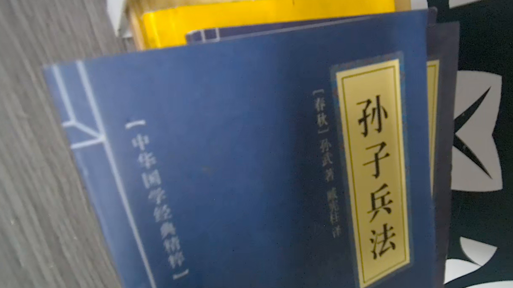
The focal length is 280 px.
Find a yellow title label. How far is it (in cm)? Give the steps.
Position in the image: (369, 91)
Edges: (367, 65), (382, 278)
Apparent size = sqrt((382 - 367)**2 + (278 - 65)**2) = 214 px
Physical size ~ 8.6 cm
Depth = focal length * physical size / apparent size = 280 * 8.6 / 214 = 11.3 cm
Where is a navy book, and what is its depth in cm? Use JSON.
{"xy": [251, 149], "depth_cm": 9.2}
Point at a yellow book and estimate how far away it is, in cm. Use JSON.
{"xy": [166, 25], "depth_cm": 11.2}
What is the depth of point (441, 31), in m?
0.139
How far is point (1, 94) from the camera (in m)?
0.124
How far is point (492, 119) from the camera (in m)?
0.275
